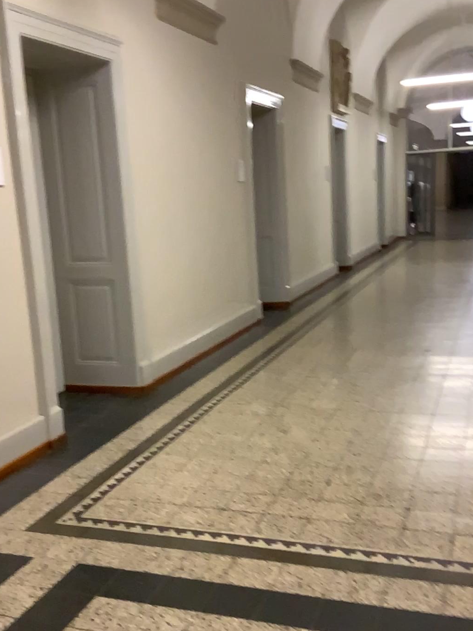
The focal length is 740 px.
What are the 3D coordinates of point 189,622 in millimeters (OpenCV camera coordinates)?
(-159, 1044, 2495)

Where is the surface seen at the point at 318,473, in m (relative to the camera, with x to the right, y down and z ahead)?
(0.42, 0.81, 3.78)

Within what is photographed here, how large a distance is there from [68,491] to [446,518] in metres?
1.80

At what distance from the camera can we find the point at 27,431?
13.4 ft

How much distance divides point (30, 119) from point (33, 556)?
7.70 feet

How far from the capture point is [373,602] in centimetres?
258

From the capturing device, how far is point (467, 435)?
421 cm

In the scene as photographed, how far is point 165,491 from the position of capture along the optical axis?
364cm

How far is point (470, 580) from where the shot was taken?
8.81 feet

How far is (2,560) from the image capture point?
298 cm

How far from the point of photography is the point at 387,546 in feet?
9.76

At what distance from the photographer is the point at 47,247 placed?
433cm

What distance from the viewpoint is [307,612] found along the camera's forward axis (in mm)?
2528

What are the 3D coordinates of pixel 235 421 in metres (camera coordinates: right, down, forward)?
(-0.01, 0.67, 4.68)
